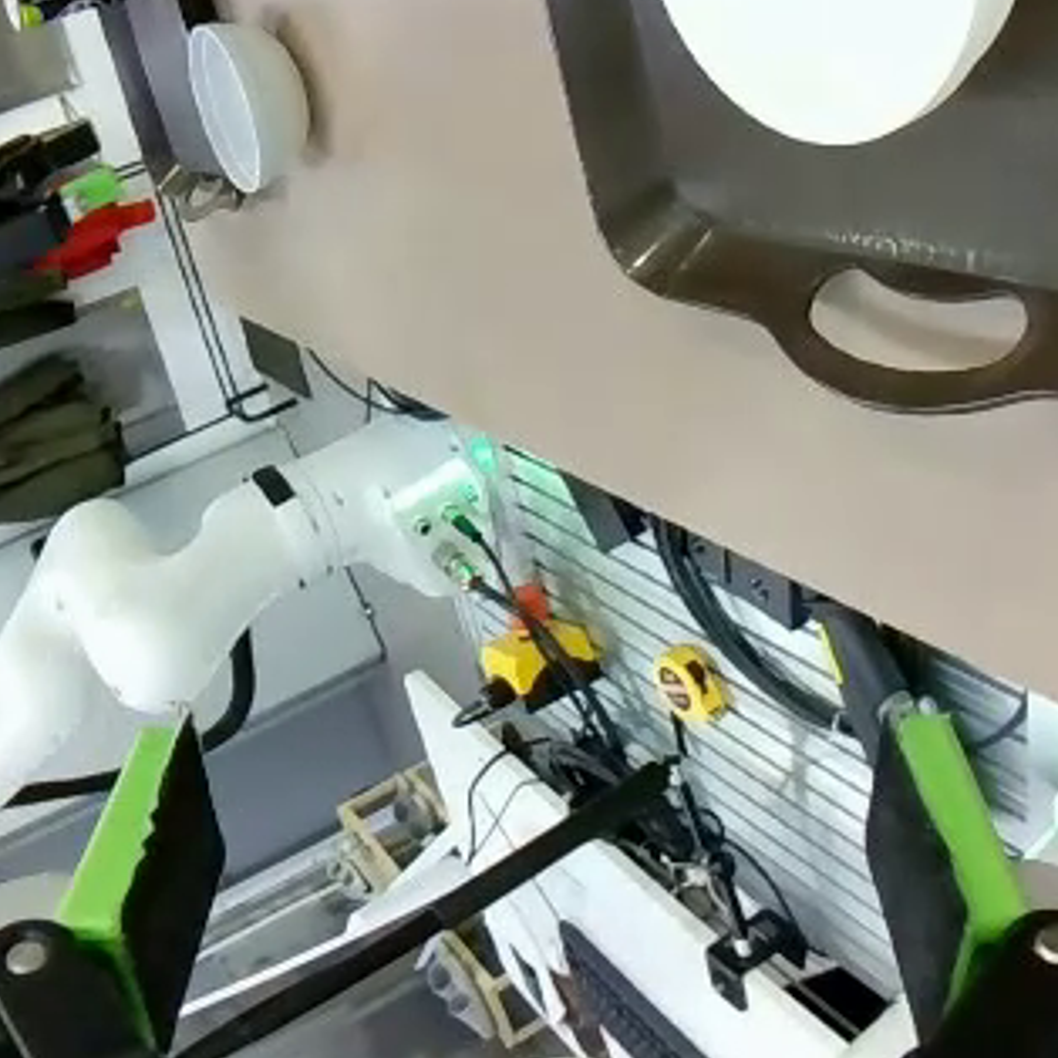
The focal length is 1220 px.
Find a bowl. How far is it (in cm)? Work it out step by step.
Location: (254, 106)
Edges: (229, 23), (275, 178)
Size in pixels = √((275 − 229)² + (178 − 23)²) = 162 px
Physical size ≈ 10.2 cm
Depth = focal length × physical size / size in pixels = 1220 × 10.2 / 162 = 76.8 cm
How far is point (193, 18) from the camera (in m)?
0.815
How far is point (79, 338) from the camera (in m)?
4.450
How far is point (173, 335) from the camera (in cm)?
463.5
